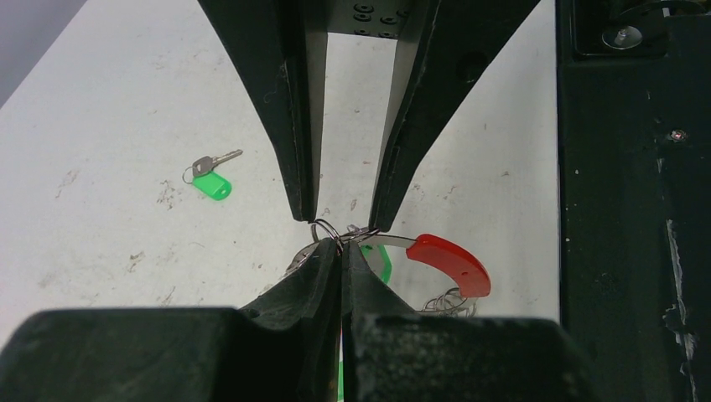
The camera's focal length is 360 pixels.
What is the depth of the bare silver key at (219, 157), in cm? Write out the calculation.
Real span: about 5.0 cm
Endpoints: (192, 172), (236, 149)
Apparent span = sqrt((236 - 192)^2 + (172 - 149)^2) = 50 px
Depth = focal length * real span / apparent span = 360 * 5.0 / 50 = 36.0 cm
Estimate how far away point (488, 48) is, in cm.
8.7
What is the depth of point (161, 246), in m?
0.33
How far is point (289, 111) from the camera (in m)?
0.11
